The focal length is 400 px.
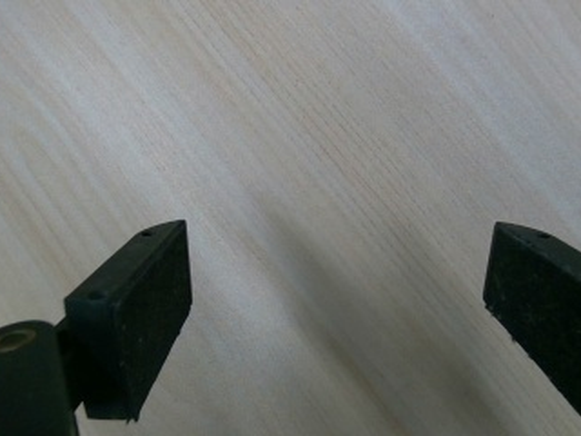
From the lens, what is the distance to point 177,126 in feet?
0.446

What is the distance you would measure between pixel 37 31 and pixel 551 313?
0.176m

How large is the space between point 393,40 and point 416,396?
0.387 feet

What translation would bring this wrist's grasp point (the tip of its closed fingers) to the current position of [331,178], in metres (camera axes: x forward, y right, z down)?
(0.018, 0.001, -0.021)

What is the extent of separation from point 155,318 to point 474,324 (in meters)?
0.101

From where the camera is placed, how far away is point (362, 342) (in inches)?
5.22

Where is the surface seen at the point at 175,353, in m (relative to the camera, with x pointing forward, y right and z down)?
(0.141, -0.041, 0.048)

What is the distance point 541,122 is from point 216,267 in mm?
116

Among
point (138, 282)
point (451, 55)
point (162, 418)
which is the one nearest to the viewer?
point (138, 282)

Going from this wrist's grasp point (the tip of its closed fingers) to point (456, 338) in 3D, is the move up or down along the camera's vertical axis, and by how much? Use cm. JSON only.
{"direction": "down", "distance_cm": 3.1}

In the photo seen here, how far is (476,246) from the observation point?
12.6cm

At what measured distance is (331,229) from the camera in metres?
0.131

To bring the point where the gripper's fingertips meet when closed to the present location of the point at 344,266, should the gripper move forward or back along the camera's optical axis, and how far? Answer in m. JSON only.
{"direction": "forward", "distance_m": 0.020}

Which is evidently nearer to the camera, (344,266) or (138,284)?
(138,284)

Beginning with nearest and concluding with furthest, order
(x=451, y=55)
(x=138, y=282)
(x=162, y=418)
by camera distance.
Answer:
(x=138, y=282), (x=451, y=55), (x=162, y=418)

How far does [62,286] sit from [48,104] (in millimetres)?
65

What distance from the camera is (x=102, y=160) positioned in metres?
0.140

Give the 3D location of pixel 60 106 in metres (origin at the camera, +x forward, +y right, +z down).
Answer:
(0.141, -0.081, -0.040)

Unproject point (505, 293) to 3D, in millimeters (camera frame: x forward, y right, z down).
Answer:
(88, 49, 17)

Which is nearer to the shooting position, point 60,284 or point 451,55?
point 451,55

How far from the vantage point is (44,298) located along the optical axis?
147 mm

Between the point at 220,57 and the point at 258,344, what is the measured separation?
99mm

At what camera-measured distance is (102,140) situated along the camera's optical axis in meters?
0.140

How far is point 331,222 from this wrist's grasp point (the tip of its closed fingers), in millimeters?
21

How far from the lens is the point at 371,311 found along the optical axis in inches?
5.18

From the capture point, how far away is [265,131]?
0.434 feet

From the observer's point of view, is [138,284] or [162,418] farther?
[162,418]
